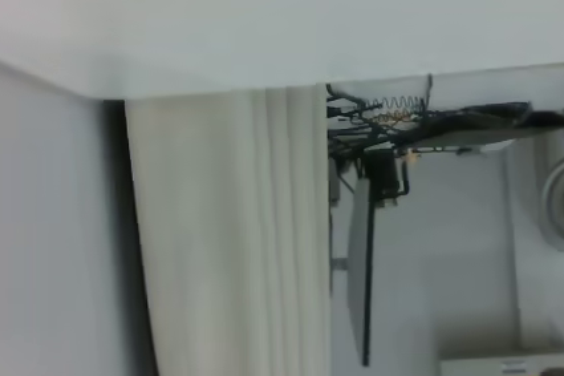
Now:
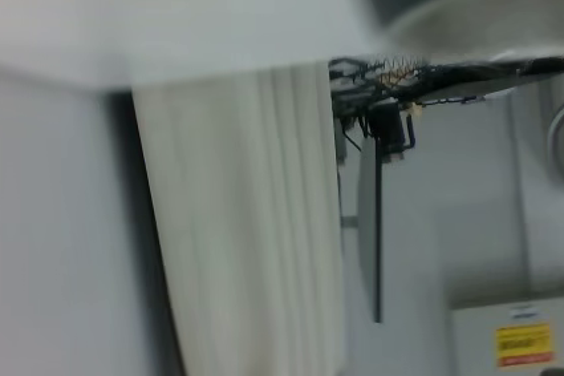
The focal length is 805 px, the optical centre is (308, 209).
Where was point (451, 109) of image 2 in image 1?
[446, 161]
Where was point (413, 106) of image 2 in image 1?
[408, 154]
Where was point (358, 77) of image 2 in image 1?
[356, 116]
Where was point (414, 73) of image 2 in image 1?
[412, 117]
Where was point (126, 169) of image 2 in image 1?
[114, 186]
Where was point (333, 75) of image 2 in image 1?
[331, 111]
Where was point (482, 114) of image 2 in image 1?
[476, 169]
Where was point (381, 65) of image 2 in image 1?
[379, 105]
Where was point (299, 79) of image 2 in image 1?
[294, 101]
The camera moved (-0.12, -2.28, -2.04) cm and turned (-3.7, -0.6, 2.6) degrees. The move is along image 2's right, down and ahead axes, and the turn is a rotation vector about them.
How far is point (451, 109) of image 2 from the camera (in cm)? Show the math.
Match in image 1: (446, 161)
Lens distortion: small
With the camera's turn undone = (446, 161) rotated by (3.7, 0.6, -2.6) degrees = (452, 102)
Parallax in y = 102 - 109 = -7 px, too small to triangulate
Estimated depth ≈ 298.7 cm
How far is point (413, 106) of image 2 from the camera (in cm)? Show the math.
Match in image 1: (408, 154)
Lens distortion: small
With the camera's turn undone = (408, 154) rotated by (3.7, 0.6, -2.6) degrees = (413, 97)
Parallax in y = 97 - 106 = -9 px, too small to triangulate
Estimated depth ≈ 220.6 cm
